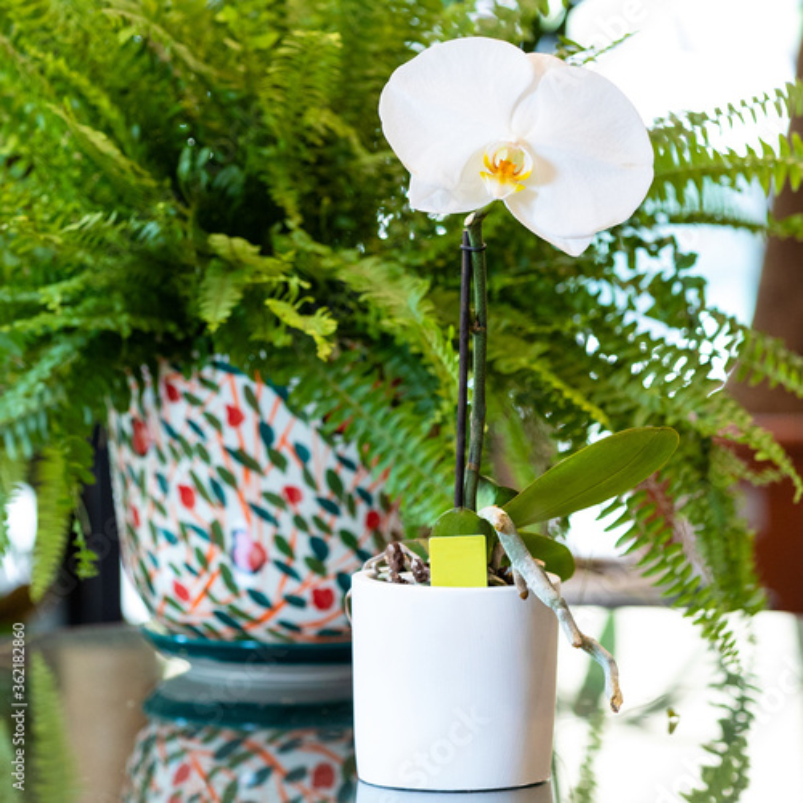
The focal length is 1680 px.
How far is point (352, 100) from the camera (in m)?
0.816
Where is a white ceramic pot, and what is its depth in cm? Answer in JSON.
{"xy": [452, 686], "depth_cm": 62.3}
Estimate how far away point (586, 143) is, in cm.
59.3
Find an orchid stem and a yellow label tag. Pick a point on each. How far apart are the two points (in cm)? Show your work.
Orchid stem: at (477, 354), depth ≈ 62.3 cm
Yellow label tag: at (458, 561), depth ≈ 62.4 cm
Difference across the image ≈ 7.7 cm
Depth difference = 62.4 − 62.3 = 0.1 cm
Distance = √(difference across the image² + depth difference²) = √(7.7² + 0.1²) = 7.7 cm
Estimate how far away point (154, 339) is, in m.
0.812
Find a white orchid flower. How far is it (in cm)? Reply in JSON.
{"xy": [517, 140], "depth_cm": 60.0}
